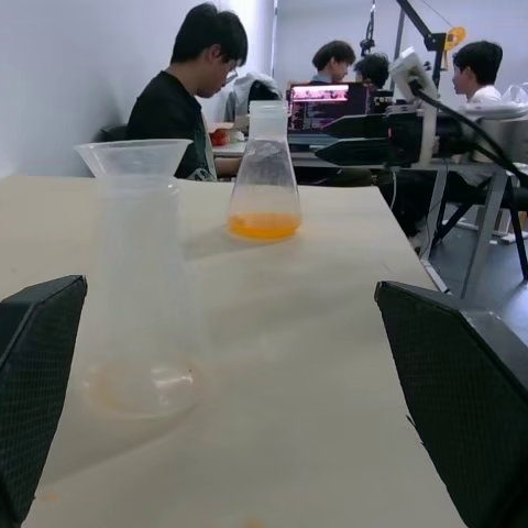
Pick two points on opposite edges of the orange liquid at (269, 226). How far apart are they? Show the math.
Physical span ≈ 8.2 cm
Endpoints: (229, 226), (298, 226)
Span in pixels = 298 − 229 = 69 px
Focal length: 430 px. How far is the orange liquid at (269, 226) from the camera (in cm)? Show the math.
Distance = focal length × physical span ÷ span in pixels = 430 × 8.2 ÷ 69 = 51.1 cm
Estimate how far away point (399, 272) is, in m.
0.41
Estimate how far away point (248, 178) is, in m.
0.46
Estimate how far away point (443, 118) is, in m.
0.40
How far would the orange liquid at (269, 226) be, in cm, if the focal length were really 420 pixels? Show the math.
Distance = focal length × physical span ÷ span in pixels = 420 × 8.2 ÷ 69 = 49.9 cm
